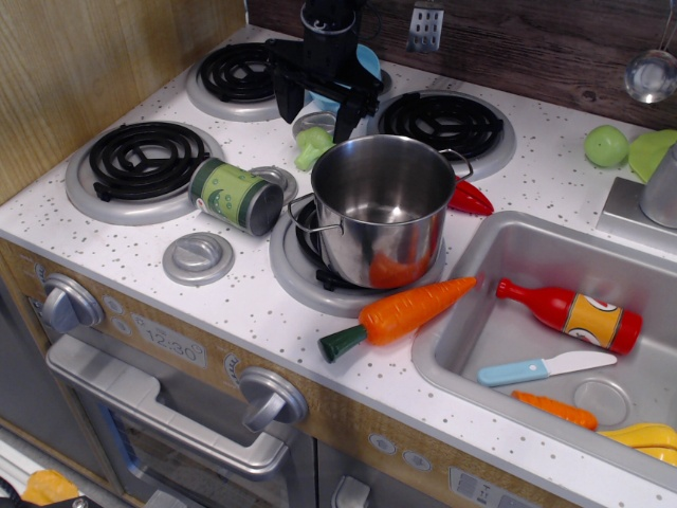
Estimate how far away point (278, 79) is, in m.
0.524
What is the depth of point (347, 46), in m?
0.498
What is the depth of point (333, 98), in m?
0.526
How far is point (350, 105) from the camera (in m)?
0.510
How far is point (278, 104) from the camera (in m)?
0.547
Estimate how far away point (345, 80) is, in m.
0.501
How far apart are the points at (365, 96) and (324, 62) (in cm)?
4.6
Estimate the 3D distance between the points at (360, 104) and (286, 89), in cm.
6.4
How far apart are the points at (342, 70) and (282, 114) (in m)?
0.075
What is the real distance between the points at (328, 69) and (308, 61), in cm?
1.7
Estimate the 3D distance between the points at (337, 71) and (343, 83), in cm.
1.0
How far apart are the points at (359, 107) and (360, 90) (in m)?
0.013
